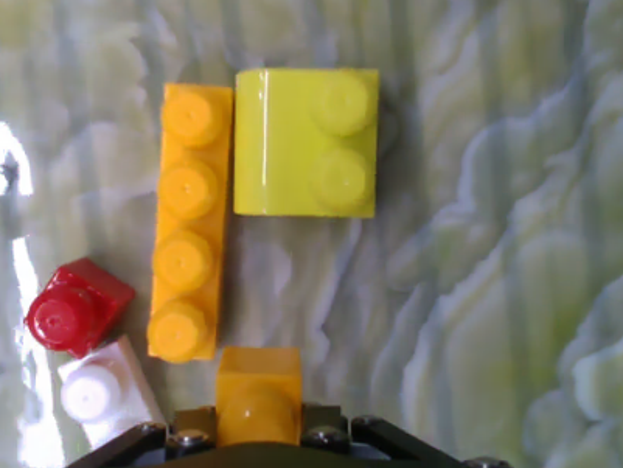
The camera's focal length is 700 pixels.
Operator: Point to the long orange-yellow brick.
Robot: (x=187, y=223)
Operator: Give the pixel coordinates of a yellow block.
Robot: (x=306, y=143)
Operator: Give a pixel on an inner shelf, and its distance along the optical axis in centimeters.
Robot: Not in this picture
